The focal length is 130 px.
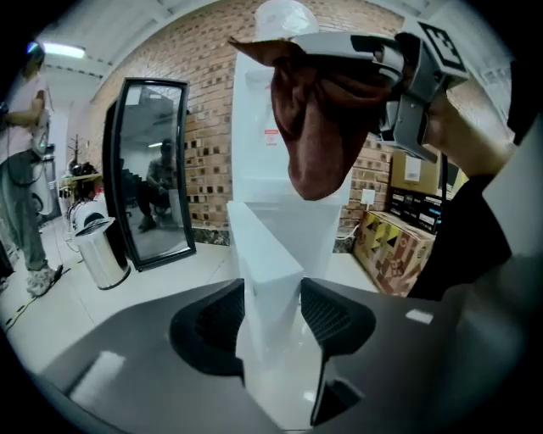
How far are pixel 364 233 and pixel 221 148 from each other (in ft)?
3.166

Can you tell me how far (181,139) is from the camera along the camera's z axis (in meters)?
0.526

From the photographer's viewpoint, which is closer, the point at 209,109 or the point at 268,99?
the point at 268,99

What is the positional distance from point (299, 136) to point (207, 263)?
75.6cm

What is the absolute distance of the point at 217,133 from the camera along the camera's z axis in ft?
2.139

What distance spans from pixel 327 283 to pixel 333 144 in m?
0.110

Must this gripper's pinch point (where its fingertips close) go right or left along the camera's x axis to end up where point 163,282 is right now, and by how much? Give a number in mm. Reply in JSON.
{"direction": "left", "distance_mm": 535}

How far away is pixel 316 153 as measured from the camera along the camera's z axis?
0.333 feet

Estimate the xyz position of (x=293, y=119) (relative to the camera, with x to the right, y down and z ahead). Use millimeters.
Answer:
(23, -100, 113)

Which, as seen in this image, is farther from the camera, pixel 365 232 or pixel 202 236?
pixel 202 236

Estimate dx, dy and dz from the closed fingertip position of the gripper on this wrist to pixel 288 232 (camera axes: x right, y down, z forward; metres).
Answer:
(0.045, -0.002, 0.260)

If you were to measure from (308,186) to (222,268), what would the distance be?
26.24 inches

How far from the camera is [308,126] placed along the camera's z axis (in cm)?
9.9

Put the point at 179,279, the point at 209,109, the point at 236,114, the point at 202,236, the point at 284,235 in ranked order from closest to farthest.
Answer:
the point at 236,114 → the point at 284,235 → the point at 179,279 → the point at 209,109 → the point at 202,236

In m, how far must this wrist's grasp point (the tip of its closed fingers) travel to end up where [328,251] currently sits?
0.326

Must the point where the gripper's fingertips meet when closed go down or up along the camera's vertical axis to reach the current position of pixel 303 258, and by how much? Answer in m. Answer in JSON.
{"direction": "down", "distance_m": 0.087}

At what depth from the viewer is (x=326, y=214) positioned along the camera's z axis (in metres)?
0.341

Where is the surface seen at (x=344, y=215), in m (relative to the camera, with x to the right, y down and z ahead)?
(0.440, 0.003, 0.705)

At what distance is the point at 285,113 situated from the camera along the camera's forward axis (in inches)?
4.44

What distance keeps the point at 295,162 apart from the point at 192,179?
854mm

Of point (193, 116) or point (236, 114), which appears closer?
point (236, 114)

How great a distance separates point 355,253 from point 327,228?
0.546 meters

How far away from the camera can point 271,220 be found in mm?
366

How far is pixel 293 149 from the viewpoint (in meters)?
0.130

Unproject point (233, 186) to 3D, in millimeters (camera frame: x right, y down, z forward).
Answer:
(-93, -73, 309)

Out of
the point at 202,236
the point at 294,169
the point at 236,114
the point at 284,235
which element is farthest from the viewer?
the point at 202,236

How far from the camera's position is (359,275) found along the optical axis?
0.559 m
